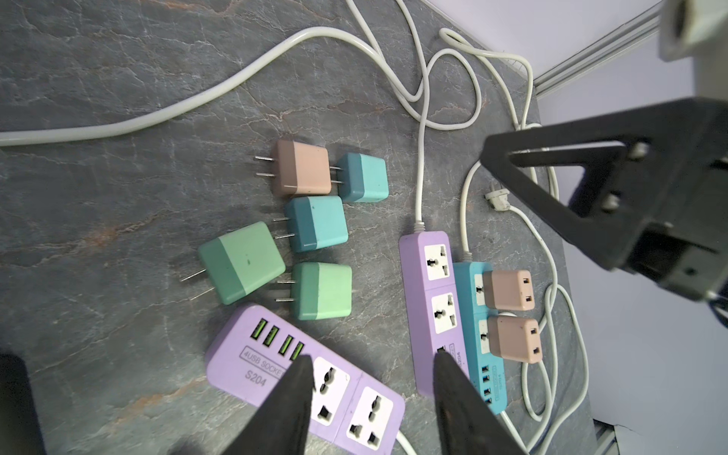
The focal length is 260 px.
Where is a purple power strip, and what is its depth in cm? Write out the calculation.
Location: (425, 256)
Opposite edges: (408, 316), (459, 310)
Size in pixels = √((459 - 408)² + (316 - 310)²) = 51 px
Real size ≈ 5.6 cm
Distance from the camera = focal length · real size / size in pixels = 260 · 5.6 / 51 = 28.5 cm
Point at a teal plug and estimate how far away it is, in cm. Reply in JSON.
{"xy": [362, 174], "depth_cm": 24.5}
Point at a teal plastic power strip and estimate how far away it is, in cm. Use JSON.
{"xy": [486, 372], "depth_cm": 28.8}
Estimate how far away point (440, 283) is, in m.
0.272
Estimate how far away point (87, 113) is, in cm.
16.7
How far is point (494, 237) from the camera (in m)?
0.396
